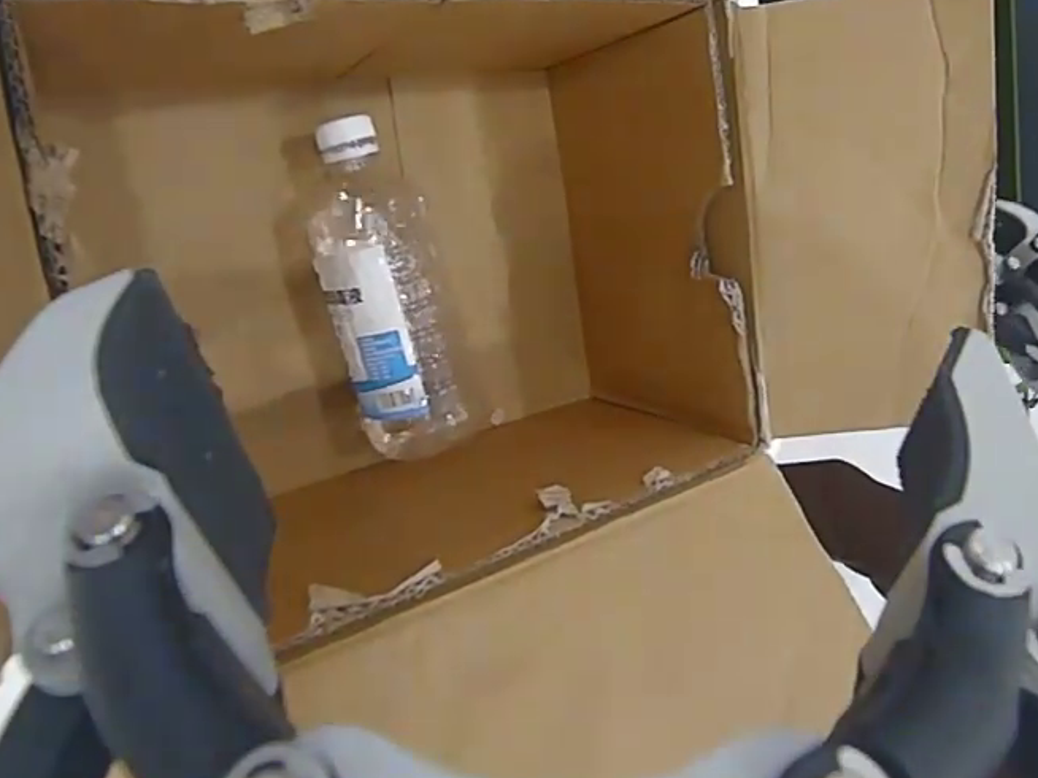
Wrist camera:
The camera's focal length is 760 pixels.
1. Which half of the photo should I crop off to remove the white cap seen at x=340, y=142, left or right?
Left.
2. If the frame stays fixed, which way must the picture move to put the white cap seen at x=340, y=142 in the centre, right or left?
Right.
